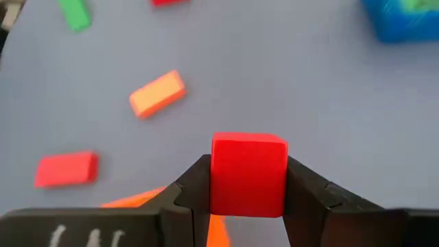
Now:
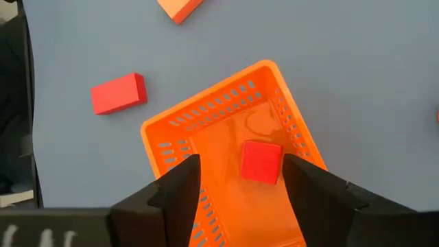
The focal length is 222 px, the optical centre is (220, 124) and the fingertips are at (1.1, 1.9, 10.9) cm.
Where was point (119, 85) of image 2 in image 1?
[71, 162]
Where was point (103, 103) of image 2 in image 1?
[48, 177]
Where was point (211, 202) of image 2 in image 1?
out of view
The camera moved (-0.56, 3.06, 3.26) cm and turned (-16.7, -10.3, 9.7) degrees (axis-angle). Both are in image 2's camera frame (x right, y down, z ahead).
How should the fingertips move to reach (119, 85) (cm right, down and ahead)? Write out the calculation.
In image 1: (71, 162)
Lens distortion: small
Without the rotation = (71, 162) rotated by (16.7, 10.3, -9.7) degrees = (128, 115)
Parallax in y = 115 - 85 = 30 px
Pixels from centre = 115 - 124 = -9 px
Depth = (focal length * move down - pixels from centre * move ahead) / parallax = (222 * 3.06 - (-9) * 3.26) / 30 = (679.32 - (-29.34)) / 30 = 708.66 / 30 = 23.6 cm
Right of the camera ≈ -10.9 cm
Down from the camera ≈ -4.1 cm
Offset = (right, down, depth) - fingertips = (-10.9, -4.1, 23.6) - (1.1, 1.9, 10.9) = (-12.0, -6.0, 12.7) cm
Between the fingers? no
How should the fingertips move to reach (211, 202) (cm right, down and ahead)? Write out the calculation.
In image 1: out of view, so can't triangulate
Estimated depth ≈ 20.0 cm
Right of the camera = (x - centre x) * depth / focal length = (211 - 220) * 20.0 / 222 = -0.8 cm
Down from the camera = (y - centre y) * depth / focal length = (202 - 124) * 20.0 / 222 = 7.0 cm
Offset = (right, down, depth) - fingertips = (-0.8, 7.0, 20.0) - (1.1, 1.9, 10.9) = (-1.9, 5.1, 9.1) cm
Between the fingers? no
